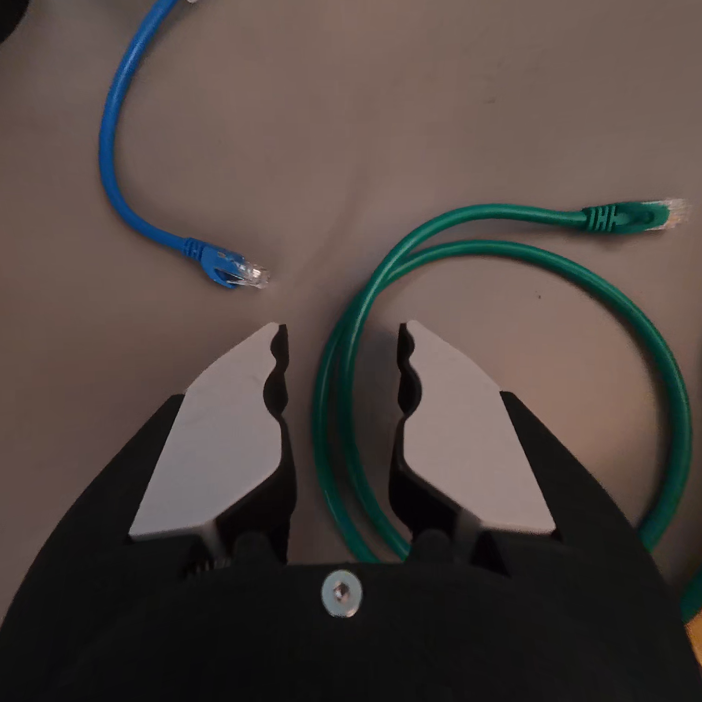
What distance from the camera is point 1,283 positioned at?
171 millimetres

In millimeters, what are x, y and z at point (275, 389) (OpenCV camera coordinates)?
(-21, 11, 100)

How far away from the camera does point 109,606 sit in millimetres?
52

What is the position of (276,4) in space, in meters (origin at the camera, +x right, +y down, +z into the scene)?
(-0.039, -0.181, 0.182)

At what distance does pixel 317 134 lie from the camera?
172 millimetres

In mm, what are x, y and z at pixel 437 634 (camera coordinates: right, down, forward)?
(11, 37, 47)

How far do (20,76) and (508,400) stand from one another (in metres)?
0.285

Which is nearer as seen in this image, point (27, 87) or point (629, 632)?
point (629, 632)

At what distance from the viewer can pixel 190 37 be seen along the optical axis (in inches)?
7.20

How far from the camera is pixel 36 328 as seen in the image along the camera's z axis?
6.58 inches

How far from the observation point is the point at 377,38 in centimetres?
17.6

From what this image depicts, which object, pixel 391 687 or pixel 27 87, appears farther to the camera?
pixel 27 87

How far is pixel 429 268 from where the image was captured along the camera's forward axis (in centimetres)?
16.0

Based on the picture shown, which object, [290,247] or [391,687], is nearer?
[391,687]

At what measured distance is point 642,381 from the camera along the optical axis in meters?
0.148

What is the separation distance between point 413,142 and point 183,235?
119 millimetres

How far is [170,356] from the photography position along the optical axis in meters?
0.162

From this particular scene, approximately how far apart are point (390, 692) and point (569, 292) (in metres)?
0.158

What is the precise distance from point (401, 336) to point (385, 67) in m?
0.146

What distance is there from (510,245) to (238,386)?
0.127 metres

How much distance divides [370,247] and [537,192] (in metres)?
0.079
